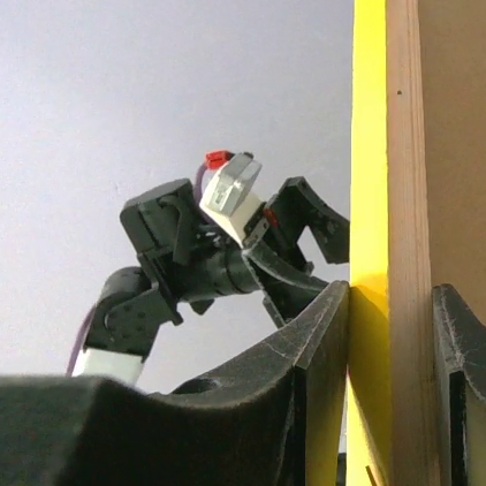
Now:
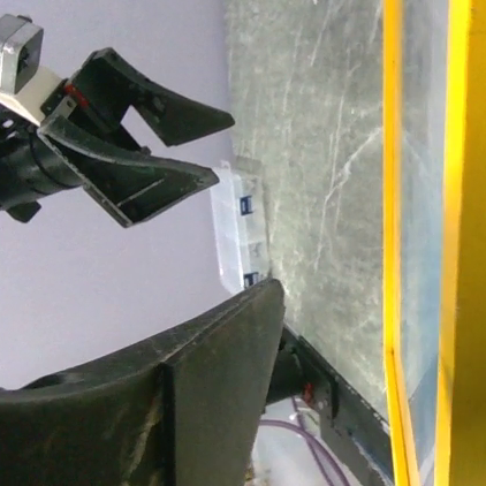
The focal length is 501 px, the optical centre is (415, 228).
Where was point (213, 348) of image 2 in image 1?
on the gripper
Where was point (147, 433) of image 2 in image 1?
on the gripper
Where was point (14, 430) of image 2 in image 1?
on the gripper
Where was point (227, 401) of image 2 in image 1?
on the gripper
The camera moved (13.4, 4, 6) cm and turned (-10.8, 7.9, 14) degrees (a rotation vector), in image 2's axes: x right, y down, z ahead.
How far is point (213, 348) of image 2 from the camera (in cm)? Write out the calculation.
Same point in image 1: it moves with the camera, so can't triangulate
Estimated depth ≈ 9.9 cm
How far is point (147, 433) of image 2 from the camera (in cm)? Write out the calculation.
Same point in image 1: it moves with the camera, so can't triangulate
Estimated depth ≈ 7.5 cm
